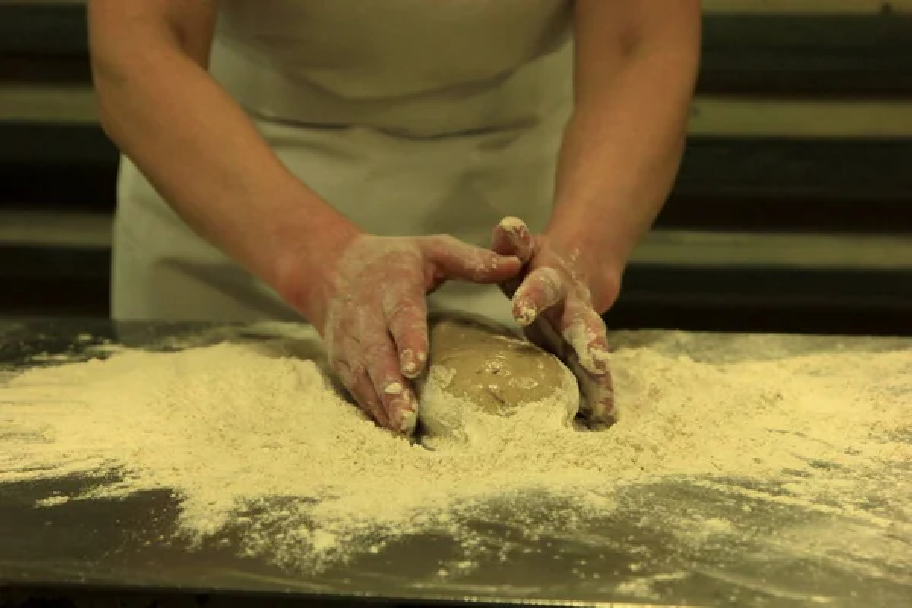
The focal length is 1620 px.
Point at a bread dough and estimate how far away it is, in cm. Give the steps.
Pixel: (488, 377)
Endpoints: (427, 374), (575, 382)
Size in the image = sqrt((575 - 427)**2 + (382 - 374)**2) = 148 px
True size ~ 11.5 cm
Depth = focal length * true size / size in the image = 1620 * 11.5 / 148 = 125.9 cm
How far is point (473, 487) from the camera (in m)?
1.14
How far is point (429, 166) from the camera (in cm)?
165.9
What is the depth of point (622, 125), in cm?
149.6
